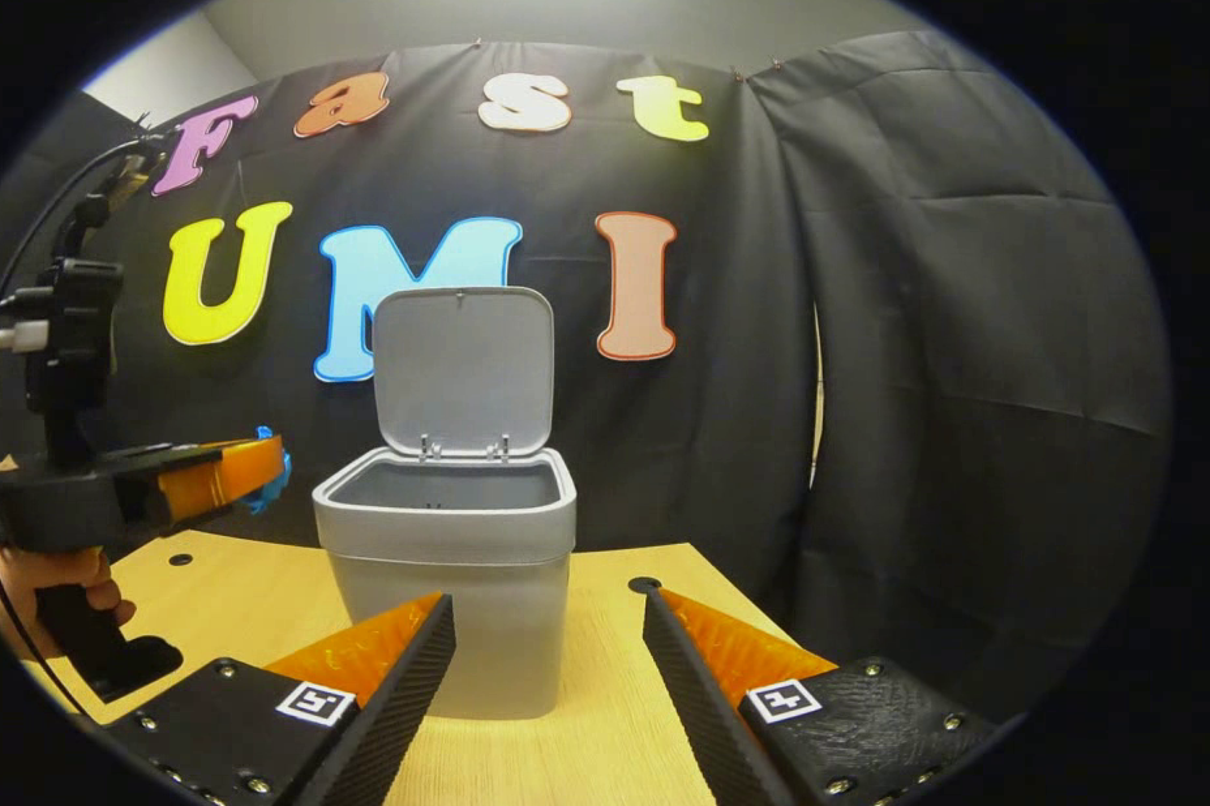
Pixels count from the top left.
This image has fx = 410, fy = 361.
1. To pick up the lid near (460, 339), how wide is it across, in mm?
185 mm
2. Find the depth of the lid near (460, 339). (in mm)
396 mm from the camera.
